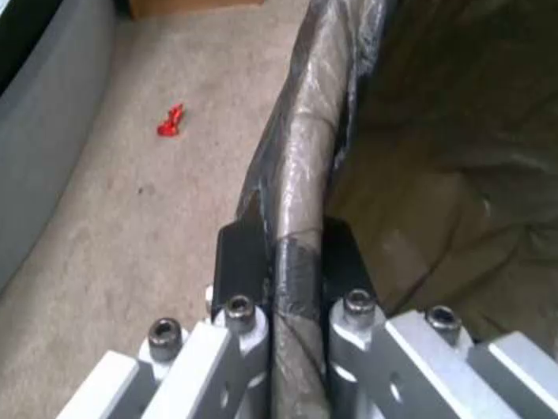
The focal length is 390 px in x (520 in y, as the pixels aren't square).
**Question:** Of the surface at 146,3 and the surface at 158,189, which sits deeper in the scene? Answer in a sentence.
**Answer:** The surface at 146,3 is further.

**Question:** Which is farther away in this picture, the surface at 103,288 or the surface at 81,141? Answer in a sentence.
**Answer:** That would be the surface at 81,141.

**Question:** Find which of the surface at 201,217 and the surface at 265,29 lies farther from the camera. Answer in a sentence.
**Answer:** I'd go with the surface at 265,29.

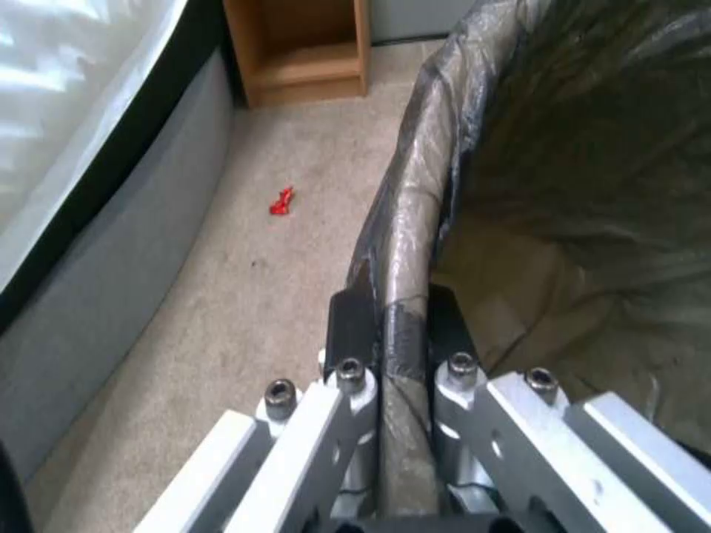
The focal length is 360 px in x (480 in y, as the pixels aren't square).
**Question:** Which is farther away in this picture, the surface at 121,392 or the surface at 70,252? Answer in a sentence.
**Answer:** That would be the surface at 121,392.

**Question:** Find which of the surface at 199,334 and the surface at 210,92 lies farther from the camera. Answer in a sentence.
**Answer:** I'd go with the surface at 210,92.

